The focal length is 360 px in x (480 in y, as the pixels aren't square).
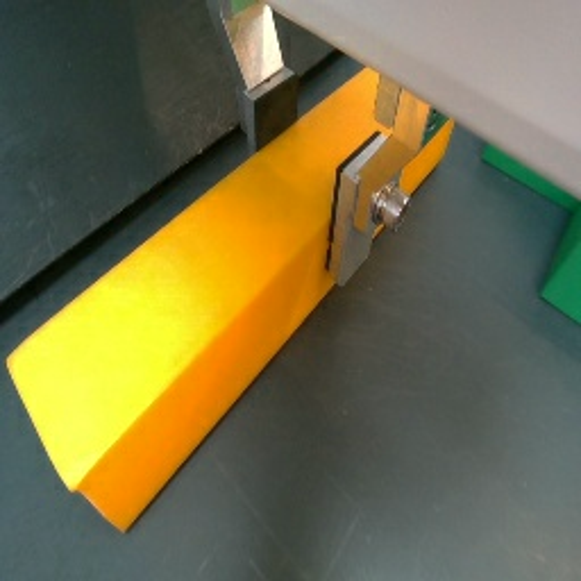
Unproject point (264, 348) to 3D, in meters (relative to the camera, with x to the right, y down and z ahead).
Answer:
(-0.007, 0.015, 0.127)

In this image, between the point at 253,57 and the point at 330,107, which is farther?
the point at 330,107

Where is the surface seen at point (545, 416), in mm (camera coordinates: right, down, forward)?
(98, 35, 131)

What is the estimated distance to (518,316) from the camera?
0.152 metres

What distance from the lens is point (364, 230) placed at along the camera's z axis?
0.111 m

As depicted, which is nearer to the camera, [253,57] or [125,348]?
[125,348]

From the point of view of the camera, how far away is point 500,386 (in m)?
0.137

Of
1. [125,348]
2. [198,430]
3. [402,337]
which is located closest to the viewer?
[125,348]

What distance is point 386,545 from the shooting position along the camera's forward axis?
0.111 m

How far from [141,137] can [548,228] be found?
204 millimetres

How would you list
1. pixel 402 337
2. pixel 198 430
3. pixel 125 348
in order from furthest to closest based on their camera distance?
pixel 402 337 → pixel 198 430 → pixel 125 348

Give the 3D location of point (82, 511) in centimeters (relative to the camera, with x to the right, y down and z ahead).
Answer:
(-6.5, 5.3, 11.4)

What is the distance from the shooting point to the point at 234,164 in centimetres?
19.6

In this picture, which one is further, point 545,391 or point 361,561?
point 545,391

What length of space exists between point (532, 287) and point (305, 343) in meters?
0.107

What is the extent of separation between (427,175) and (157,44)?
0.149m

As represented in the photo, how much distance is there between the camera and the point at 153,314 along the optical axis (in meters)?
0.101

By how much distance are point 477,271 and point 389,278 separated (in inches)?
1.66

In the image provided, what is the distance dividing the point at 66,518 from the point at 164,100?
0.465ft

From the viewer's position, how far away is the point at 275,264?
0.363 ft

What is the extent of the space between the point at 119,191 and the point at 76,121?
0.091ft

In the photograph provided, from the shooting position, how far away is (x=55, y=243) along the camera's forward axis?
0.495 ft

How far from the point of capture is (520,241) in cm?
17.3
